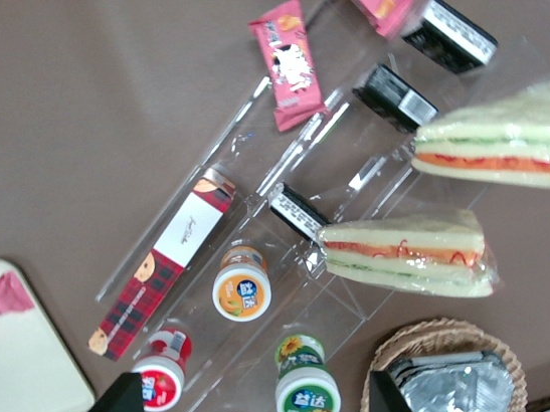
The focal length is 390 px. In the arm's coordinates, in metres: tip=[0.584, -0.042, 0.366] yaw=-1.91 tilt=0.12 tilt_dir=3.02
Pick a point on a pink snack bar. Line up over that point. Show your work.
Pink snack bar: pixel (281, 30)
Where the gripper would land: (269, 214)
Error right in the image ≈ 0.018 m
Error up in the image ≈ 0.205 m
Image right, in the arm's axes = (cos(yaw), sin(yaw)) = (cos(-1.91), sin(-1.91)) = (-0.333, -0.943)
Image up, in the arm's axes = (-sin(yaw), cos(yaw)) = (0.943, -0.333)
Move = error right × image right + error up × image up = 0.018 × (-0.333, -0.943) + 0.205 × (0.943, -0.333) = (0.187, -0.085) m
Target = tip + move = (0.584, -0.042) + (0.187, -0.085) = (0.771, -0.127) m
Length of the move = √(0.187² + (-0.085)²) = 0.205 m
Already lined up (within 0.02 m)? 0.205 ≥ 0.02, so no
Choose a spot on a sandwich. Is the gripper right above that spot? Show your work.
Sandwich: pixel (537, 136)
Where the gripper would land: (269, 214)
Error right in the image ≈ 0.203 m
Error up in the image ≈ 0.092 m
Image right, in the arm's axes = (cos(yaw), sin(yaw)) = (cos(-1.91), sin(-1.91)) = (-0.333, -0.943)
Image up, in the arm's axes = (-sin(yaw), cos(yaw)) = (0.943, -0.333)
Move = error right × image right + error up × image up = 0.203 × (-0.333, -0.943) + 0.092 × (0.943, -0.333) = (0.019, -0.222) m
Target = tip + move = (0.584, -0.042) + (0.019, -0.222) = (0.603, -0.264) m
Length of the move = √(0.019² + (-0.222)²) = 0.223 m
Lined up (within 0.02 m)? 0.223 ≥ 0.02, so no
